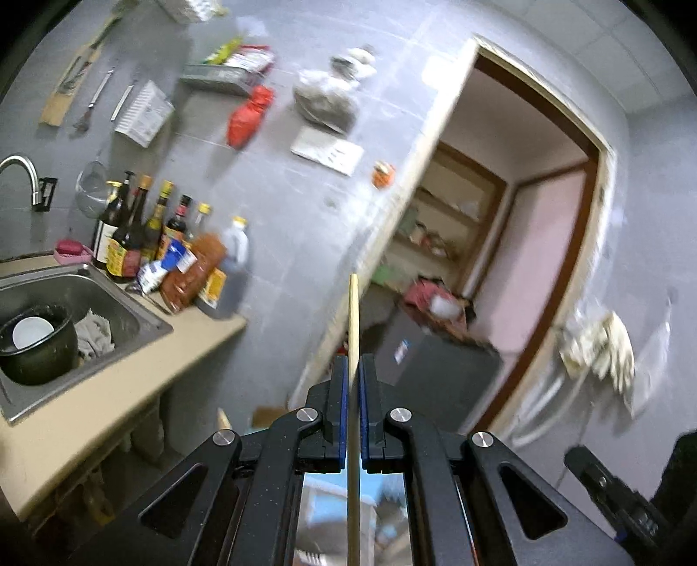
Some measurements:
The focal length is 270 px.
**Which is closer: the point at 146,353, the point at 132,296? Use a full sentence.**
Between the point at 146,353 and the point at 132,296, the one more in the foreground is the point at 146,353.

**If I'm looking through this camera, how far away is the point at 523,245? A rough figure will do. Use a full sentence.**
The distance between the camera and the point at 523,245 comes out to 1.38 m.

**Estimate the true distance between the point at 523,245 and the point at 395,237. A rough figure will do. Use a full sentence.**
The segment joining the point at 523,245 and the point at 395,237 has a length of 0.94 m.

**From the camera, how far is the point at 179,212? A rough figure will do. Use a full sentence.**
Relative to the camera, the point at 179,212 sits at a depth of 0.60 m.

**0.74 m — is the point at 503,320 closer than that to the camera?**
No

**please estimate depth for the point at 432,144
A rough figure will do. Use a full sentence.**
The camera is separated from the point at 432,144 by 0.64 m.

